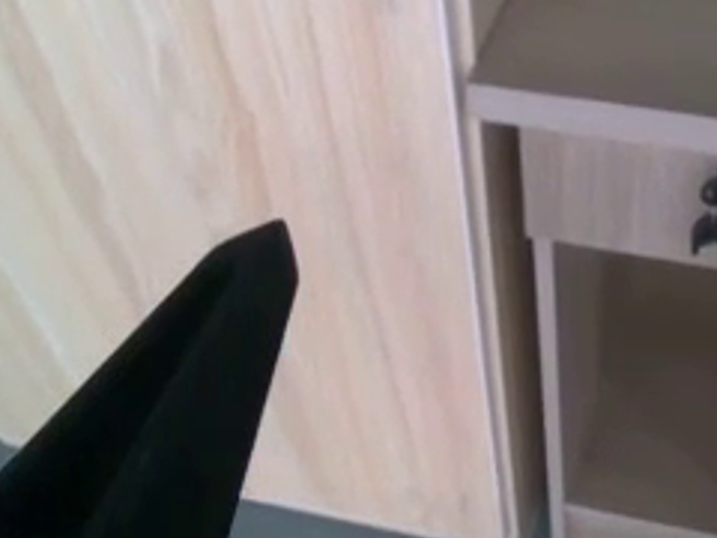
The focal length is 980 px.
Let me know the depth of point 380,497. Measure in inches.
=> 41.7 inches.
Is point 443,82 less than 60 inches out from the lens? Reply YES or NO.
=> YES.
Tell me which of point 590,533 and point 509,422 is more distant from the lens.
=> Point 590,533.
